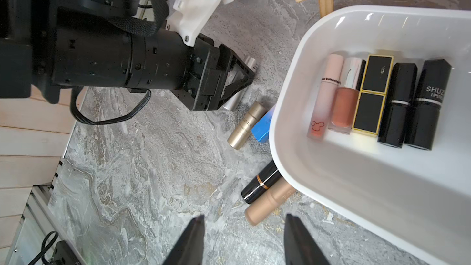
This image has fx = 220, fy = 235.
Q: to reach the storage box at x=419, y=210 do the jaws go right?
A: yes
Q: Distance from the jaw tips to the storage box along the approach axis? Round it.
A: 0.07 m
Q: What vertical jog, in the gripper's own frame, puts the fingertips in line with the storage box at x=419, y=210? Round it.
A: down 0.08 m
